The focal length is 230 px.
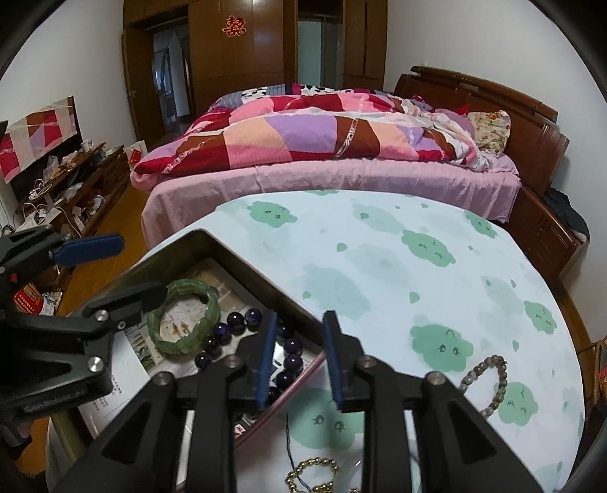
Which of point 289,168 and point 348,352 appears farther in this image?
point 289,168

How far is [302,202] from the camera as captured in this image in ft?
0.963

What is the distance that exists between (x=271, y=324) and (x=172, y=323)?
11.9 centimetres

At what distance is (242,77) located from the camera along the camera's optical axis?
2236 mm

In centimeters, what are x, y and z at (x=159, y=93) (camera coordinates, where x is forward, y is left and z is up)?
(260.4, 225.2, 273.3)

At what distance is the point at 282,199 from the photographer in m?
0.298

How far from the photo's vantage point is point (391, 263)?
0.734ft

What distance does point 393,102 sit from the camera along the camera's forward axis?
108.3 cm

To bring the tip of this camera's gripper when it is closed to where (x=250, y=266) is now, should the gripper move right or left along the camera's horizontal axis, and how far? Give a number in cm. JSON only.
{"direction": "left", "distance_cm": 3.4}

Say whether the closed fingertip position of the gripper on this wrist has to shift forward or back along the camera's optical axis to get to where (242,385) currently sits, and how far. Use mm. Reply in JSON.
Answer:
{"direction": "back", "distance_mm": 63}

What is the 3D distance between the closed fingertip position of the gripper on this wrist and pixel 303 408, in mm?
66

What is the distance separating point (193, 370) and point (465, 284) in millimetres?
267

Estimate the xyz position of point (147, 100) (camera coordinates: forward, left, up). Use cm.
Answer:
(228.0, 218.4, 232.2)

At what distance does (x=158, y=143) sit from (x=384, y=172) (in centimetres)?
339.7

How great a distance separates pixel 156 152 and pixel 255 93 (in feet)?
3.971

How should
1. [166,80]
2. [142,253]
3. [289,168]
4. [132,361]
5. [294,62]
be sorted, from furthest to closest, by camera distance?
1. [166,80]
2. [294,62]
3. [142,253]
4. [289,168]
5. [132,361]

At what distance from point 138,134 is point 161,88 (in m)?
1.259

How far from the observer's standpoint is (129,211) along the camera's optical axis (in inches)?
56.69

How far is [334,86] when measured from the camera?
2.553 meters

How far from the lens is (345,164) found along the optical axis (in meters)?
0.755

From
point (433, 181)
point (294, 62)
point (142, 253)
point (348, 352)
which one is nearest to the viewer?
point (348, 352)

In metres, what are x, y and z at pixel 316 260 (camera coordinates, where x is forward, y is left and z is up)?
(0.228, -0.019, -0.001)

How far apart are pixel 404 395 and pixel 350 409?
19 millimetres

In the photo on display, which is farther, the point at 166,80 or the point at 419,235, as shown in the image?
the point at 166,80

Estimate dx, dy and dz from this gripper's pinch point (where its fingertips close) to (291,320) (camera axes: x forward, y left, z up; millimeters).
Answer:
(33, 5, -7)

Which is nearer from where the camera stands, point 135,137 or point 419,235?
point 419,235

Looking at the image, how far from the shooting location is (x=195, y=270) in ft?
0.683
